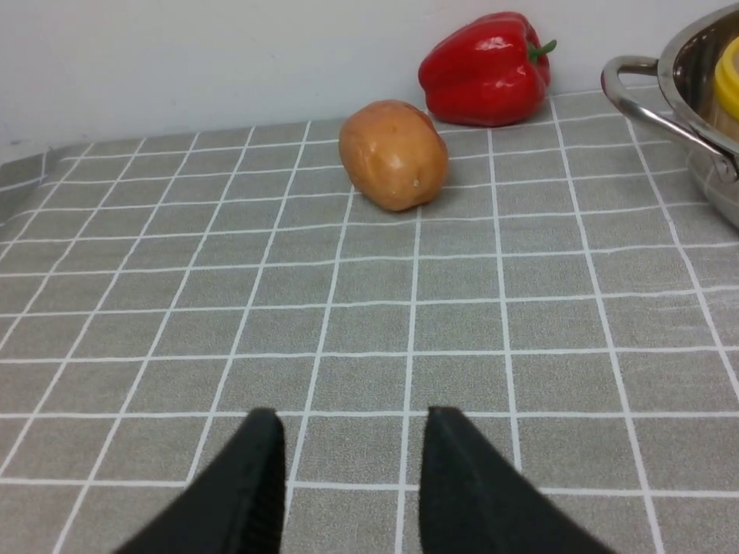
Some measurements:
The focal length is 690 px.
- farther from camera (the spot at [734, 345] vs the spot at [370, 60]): spot at [370, 60]
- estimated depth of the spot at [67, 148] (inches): 21.0
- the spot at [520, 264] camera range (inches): 14.5
